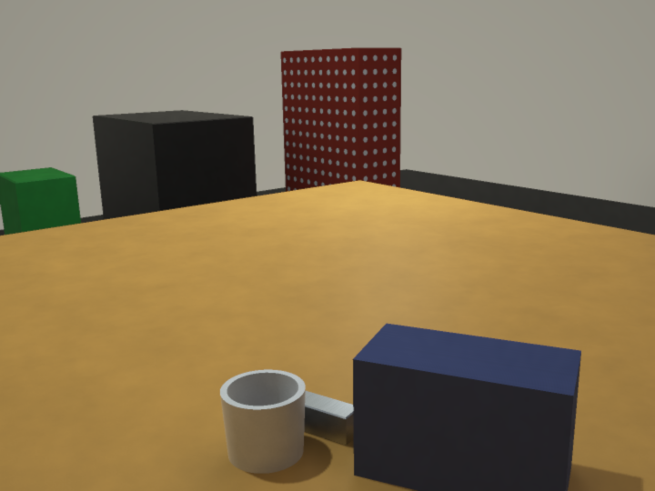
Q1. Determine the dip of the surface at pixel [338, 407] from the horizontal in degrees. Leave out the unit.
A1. 0

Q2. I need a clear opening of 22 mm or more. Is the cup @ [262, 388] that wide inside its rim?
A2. Yep

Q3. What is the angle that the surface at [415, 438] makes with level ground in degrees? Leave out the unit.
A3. 90

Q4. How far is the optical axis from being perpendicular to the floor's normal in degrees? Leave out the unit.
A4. 15

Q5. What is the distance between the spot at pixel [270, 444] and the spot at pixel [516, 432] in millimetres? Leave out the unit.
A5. 143

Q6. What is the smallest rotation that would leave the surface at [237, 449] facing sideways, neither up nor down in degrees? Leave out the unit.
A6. 4

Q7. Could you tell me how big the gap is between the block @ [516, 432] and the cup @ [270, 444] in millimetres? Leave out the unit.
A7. 35

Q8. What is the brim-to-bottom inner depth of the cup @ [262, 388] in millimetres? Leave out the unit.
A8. 36

